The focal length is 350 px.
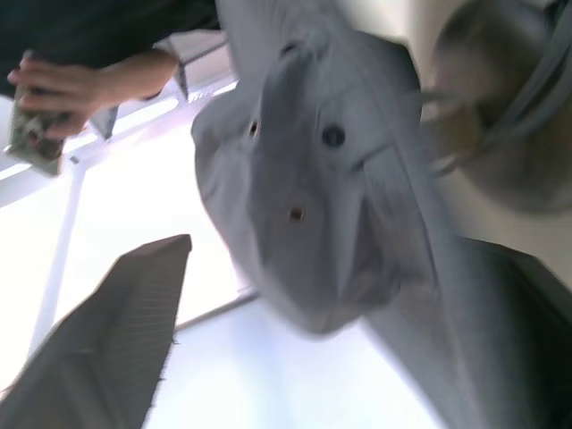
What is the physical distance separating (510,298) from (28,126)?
57.2 centimetres

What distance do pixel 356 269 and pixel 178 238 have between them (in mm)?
61

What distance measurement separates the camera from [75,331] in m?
0.06

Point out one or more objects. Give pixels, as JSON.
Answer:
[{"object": "hat stand", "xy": [507, 105]}]

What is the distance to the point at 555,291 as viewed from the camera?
6.5 cm

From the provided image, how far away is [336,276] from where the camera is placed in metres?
0.13

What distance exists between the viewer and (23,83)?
45.8 centimetres

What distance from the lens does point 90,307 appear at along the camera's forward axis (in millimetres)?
64

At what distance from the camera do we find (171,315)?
0.09m

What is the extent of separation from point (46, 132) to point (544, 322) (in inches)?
22.43

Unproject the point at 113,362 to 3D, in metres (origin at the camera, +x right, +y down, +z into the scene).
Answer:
(-0.031, 0.027, 0.064)

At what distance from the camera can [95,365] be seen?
0.199 ft

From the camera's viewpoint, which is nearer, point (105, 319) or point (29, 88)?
point (105, 319)

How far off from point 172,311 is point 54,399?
0.03 meters

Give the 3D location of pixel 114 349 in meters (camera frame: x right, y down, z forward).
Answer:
(-0.031, 0.025, 0.064)

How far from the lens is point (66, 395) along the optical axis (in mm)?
58

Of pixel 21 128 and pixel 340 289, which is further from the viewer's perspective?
pixel 21 128

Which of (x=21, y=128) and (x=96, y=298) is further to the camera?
(x=21, y=128)
